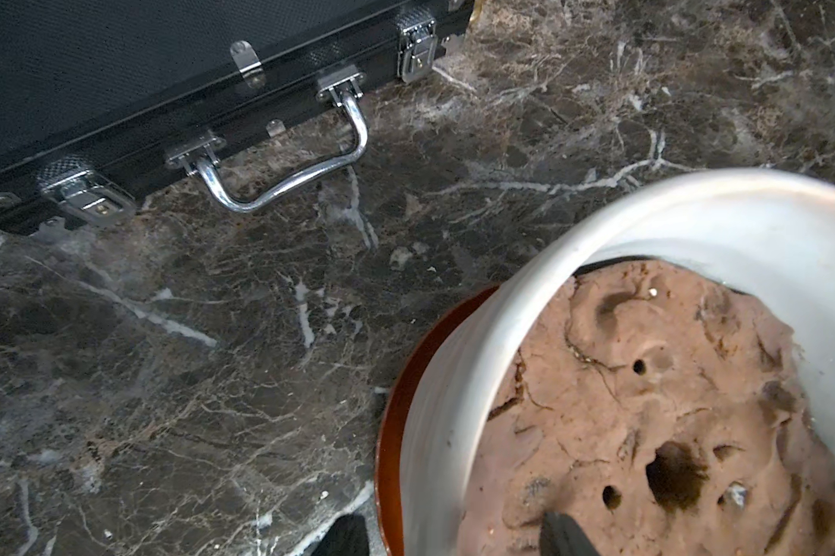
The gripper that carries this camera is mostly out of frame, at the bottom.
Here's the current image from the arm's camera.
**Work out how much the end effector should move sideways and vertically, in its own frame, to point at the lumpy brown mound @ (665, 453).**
87 millimetres to the right, 36 millimetres down

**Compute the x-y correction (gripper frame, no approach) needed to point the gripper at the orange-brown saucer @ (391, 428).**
35 millimetres to the left, 72 millimetres down

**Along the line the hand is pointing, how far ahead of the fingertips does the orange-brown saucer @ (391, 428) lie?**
about 110 millimetres

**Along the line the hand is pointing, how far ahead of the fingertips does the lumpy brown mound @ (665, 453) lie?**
about 58 millimetres

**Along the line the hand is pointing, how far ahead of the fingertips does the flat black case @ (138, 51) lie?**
about 170 millimetres

